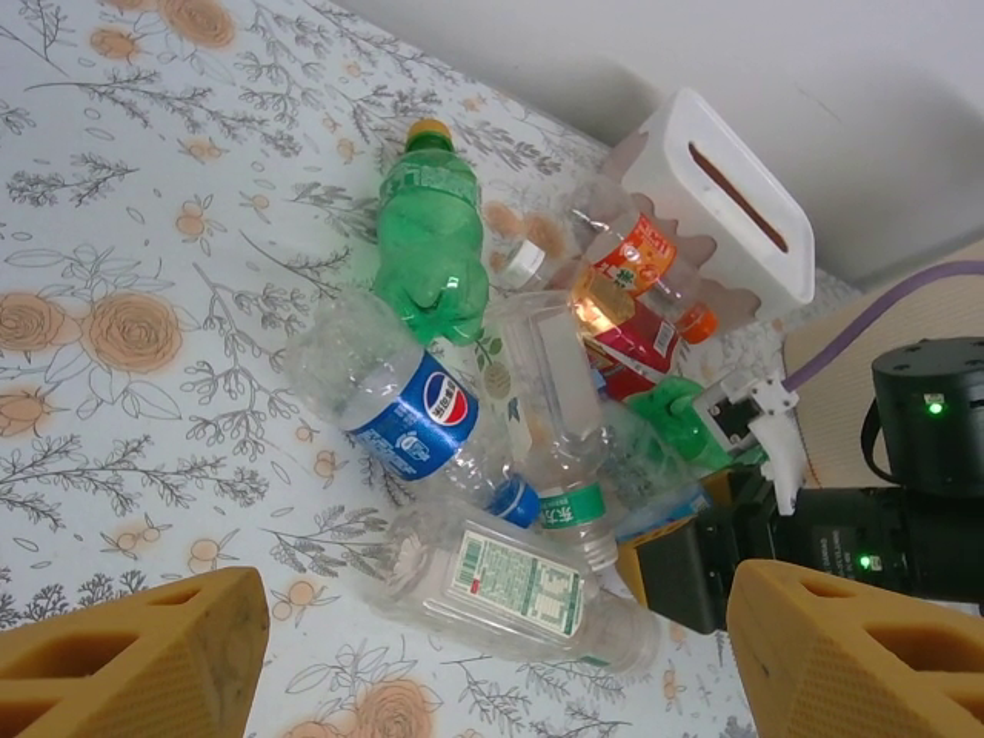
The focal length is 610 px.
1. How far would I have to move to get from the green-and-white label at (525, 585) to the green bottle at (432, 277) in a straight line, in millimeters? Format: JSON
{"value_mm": 156}
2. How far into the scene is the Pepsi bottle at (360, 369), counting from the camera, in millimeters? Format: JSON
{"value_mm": 270}
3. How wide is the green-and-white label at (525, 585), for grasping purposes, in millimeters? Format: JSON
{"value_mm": 29}
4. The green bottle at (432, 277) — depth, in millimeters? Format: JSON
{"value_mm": 306}
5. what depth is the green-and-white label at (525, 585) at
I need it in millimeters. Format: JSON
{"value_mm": 281}
